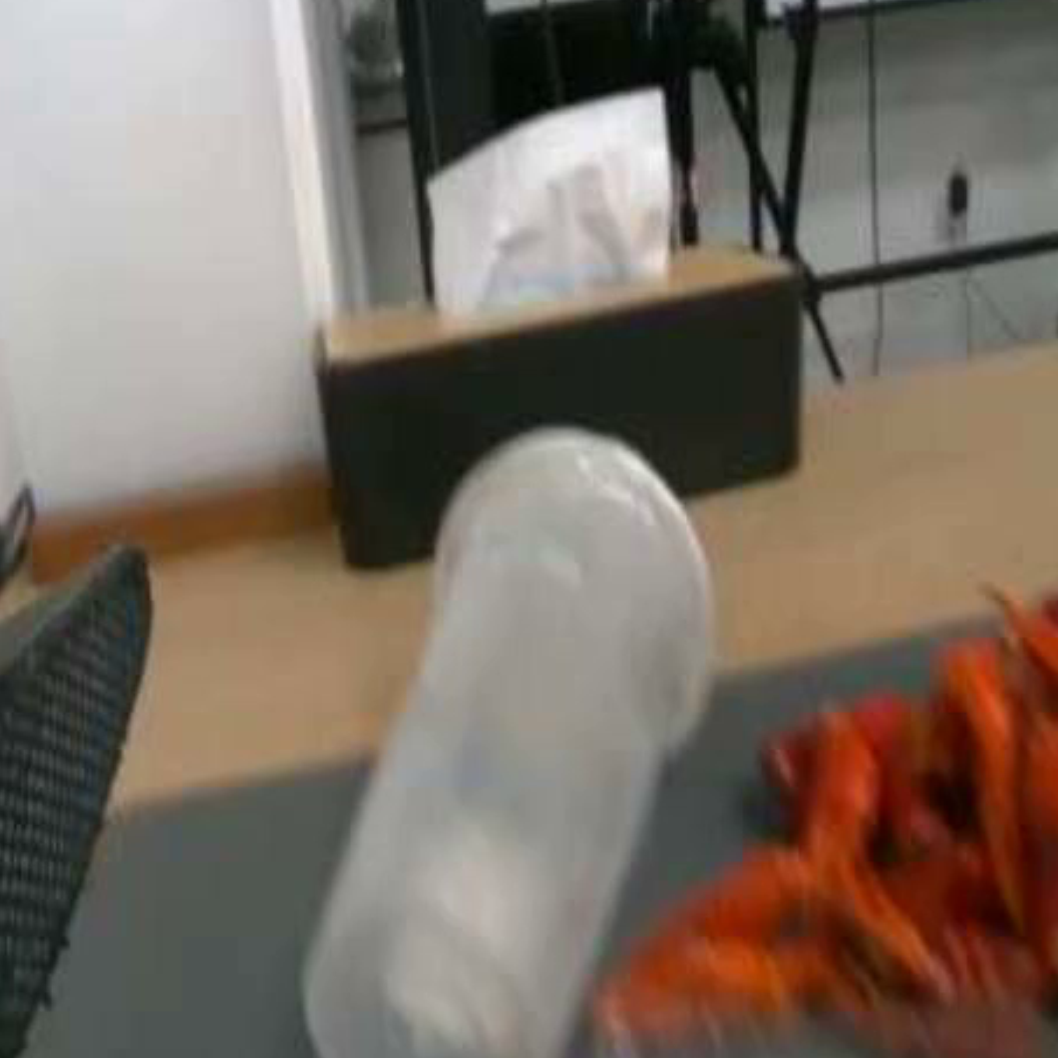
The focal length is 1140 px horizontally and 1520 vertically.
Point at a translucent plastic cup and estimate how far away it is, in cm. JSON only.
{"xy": [521, 783], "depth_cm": 28.3}
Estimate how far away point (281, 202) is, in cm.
55.8
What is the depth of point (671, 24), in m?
1.928
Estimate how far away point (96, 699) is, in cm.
10.8
